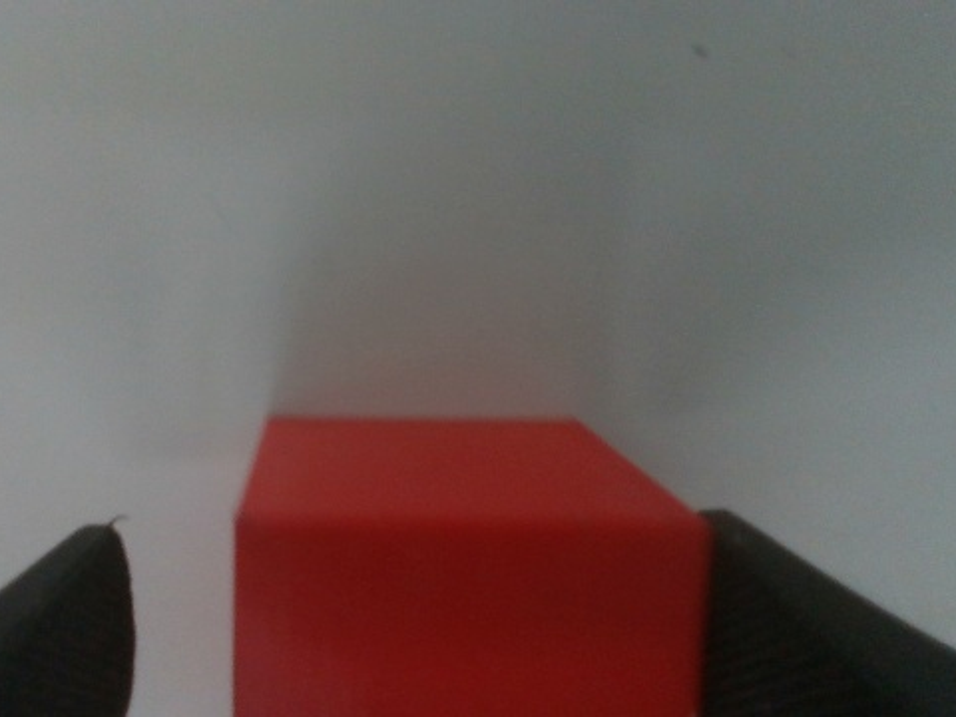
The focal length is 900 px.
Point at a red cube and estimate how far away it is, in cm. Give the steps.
Pixel: (463, 568)
Edge pixels: (236, 567), (708, 567)
Span in the image = 708 - 236 = 472 px
Physical span ≈ 5.7 cm
Depth = focal length * physical span / span in the image = 900 * 5.7 / 472 = 10.9 cm
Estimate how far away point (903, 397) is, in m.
0.155
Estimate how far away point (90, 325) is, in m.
0.147
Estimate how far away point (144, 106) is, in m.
0.144
